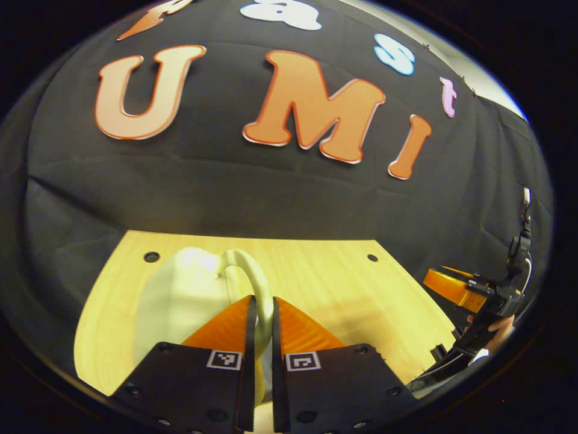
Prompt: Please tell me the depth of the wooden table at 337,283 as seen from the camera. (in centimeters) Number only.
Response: 62.3

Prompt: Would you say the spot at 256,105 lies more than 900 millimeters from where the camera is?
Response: No.

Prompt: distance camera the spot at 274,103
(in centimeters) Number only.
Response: 40.7

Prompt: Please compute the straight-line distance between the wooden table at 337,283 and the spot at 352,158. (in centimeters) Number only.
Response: 48.1

